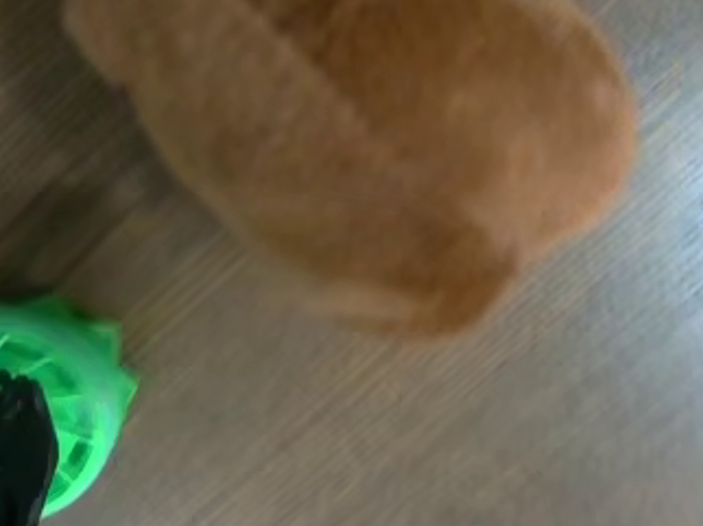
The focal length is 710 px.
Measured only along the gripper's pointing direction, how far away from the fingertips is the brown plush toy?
Approximately 26 mm.
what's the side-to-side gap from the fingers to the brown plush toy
I'd say 3 mm left.
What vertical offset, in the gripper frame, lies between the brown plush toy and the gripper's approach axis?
Jog 39 mm up.
